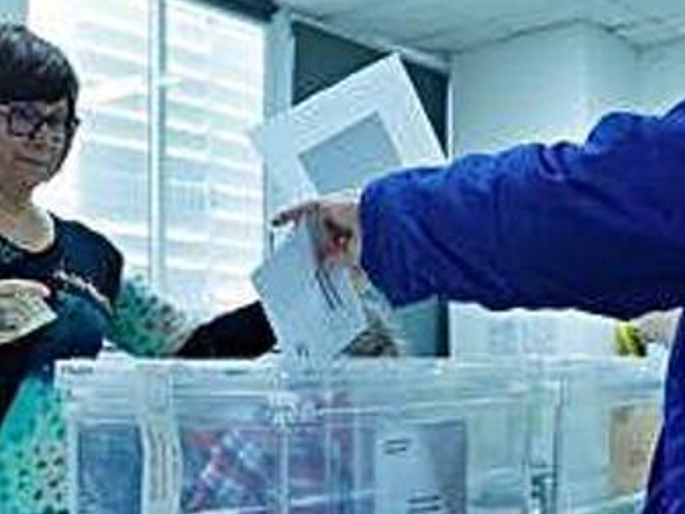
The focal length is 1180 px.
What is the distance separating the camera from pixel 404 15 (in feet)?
16.8

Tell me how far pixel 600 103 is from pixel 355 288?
183 inches

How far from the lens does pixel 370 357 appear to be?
3.70 ft

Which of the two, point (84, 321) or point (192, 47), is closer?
point (84, 321)

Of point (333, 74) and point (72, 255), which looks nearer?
point (72, 255)

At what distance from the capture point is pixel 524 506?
1286mm

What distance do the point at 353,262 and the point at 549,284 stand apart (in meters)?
0.22

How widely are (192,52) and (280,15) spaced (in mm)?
504

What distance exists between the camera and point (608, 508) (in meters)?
1.54

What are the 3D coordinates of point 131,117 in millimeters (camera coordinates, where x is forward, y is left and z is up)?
(4285, 776, 514)

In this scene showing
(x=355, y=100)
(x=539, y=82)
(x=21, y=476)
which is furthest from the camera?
(x=539, y=82)

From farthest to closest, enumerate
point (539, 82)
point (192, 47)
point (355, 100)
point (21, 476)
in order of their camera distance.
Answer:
point (539, 82), point (192, 47), point (21, 476), point (355, 100)

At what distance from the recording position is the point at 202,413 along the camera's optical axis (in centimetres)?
105

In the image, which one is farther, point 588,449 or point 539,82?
point 539,82

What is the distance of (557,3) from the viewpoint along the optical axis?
16.6 feet

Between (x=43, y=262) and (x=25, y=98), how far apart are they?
0.70ft

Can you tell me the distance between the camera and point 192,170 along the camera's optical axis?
4.55m

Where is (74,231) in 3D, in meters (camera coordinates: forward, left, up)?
(1.59, 0.37, 0.04)

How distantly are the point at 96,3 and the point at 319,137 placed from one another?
10.8 feet

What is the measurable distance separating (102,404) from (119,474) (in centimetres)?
8

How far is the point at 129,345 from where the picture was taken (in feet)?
5.43

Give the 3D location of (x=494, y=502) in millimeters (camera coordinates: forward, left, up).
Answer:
(1245, -154, -253)

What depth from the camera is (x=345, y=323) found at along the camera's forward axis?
1008 millimetres
